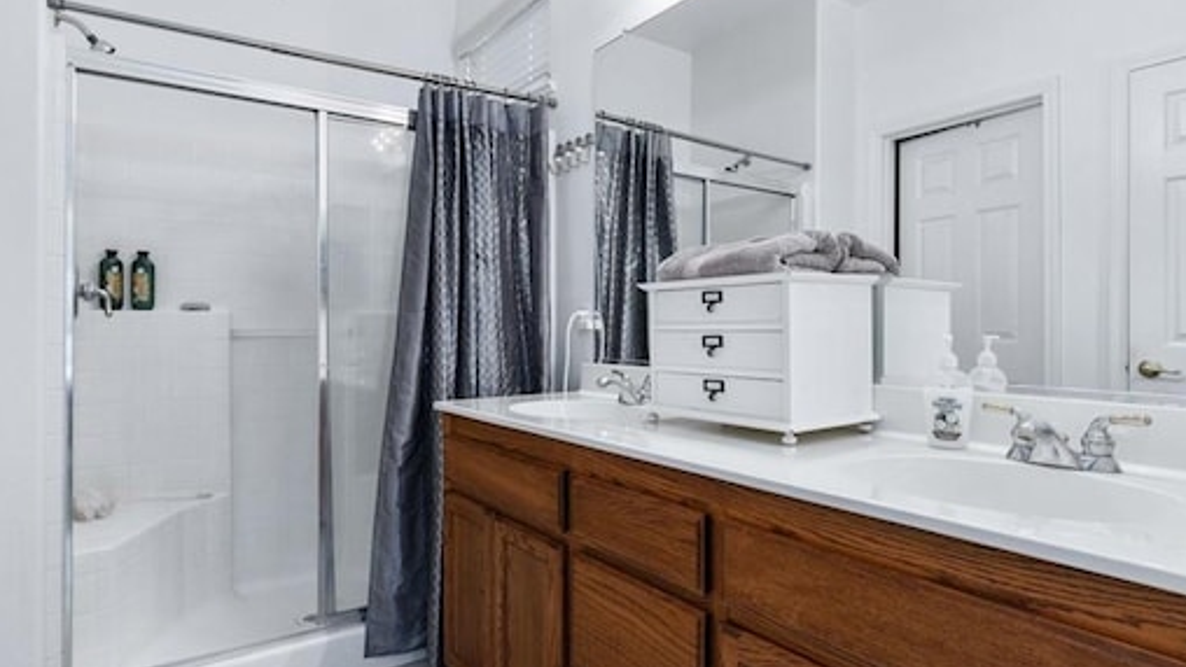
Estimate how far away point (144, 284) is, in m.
2.61
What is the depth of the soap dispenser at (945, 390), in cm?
121.9
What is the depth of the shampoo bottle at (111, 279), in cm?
256.4
